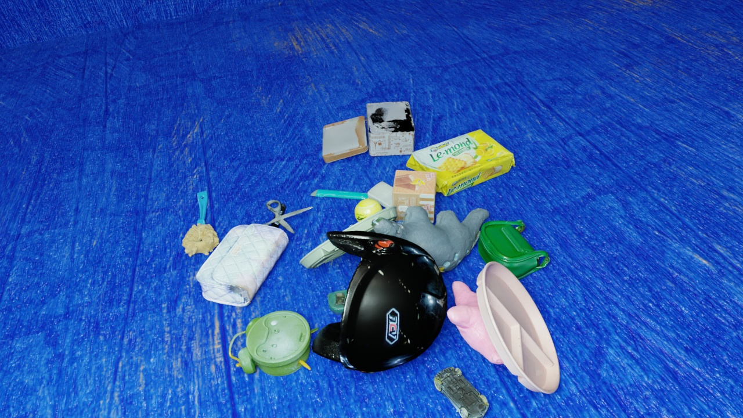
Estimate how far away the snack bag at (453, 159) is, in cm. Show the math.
Edge pixels: (406, 165), (514, 159)
True size ≈ 27.7 cm
Apparent size = √((514 - 406)² + (165 - 159)²) = 108 px
Focal length ≈ 530 px
Distance = focal length × true size / apparent size = 530 × 27.7 / 108 = 135.9 cm
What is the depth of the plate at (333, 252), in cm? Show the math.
Edge pixels: (302, 265), (396, 210)
True size ≈ 22.4 cm
Apparent size = √((396 - 302)² + (265 - 210)²) = 109 px
Distance = focal length × true size / apparent size = 530 × 22.4 / 109 = 108.9 cm
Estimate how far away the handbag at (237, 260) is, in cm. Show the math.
Edge pixels: (266, 224), (214, 302)
True size ≈ 20.0 cm
Apparent size = √((266 - 214)² + (302 - 224)²) = 94 px
Distance = focal length × true size / apparent size = 530 × 20.0 / 94 = 112.8 cm
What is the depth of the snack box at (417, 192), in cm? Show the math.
Edge pixels: (401, 170), (401, 220)
True size ≈ 11.5 cm
Apparent size = 220 - 170 = 50 px
Distance = focal length × true size / apparent size = 530 × 11.5 / 50 = 121.9 cm
